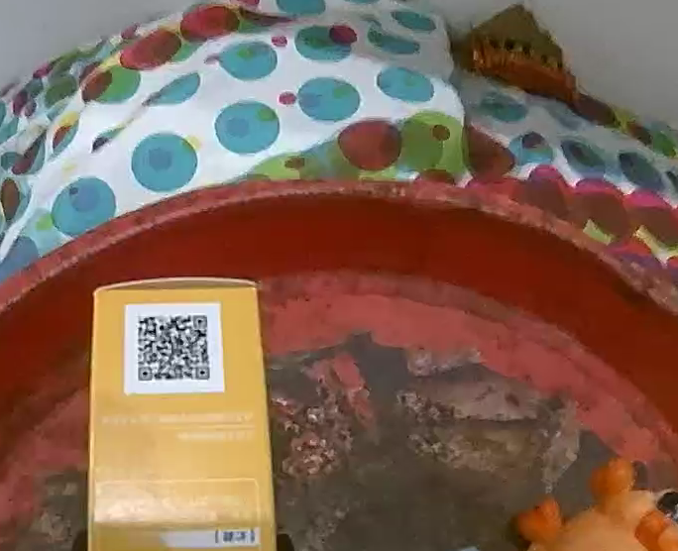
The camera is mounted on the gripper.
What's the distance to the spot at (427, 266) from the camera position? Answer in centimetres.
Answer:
21.2 centimetres
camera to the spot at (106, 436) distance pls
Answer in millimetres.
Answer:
88 millimetres
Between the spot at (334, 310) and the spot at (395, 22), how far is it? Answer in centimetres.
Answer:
15.6 centimetres
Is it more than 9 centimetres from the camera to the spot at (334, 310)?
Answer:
yes
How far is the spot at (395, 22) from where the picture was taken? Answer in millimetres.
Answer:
279 millimetres
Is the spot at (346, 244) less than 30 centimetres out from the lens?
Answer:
yes
